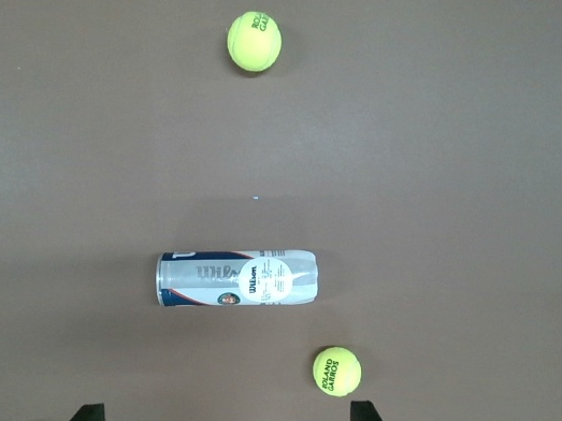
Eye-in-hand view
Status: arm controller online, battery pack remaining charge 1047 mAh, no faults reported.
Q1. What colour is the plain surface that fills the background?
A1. Greyish brown

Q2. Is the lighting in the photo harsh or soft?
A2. Soft and fairly dim

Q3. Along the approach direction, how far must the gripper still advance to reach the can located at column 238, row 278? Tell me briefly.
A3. The can located at column 238, row 278 is 377 mm ahead.

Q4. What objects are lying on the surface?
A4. Two tennis balls and a clear Wilson tube

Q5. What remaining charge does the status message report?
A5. The remaining charge is 1047 mAh.

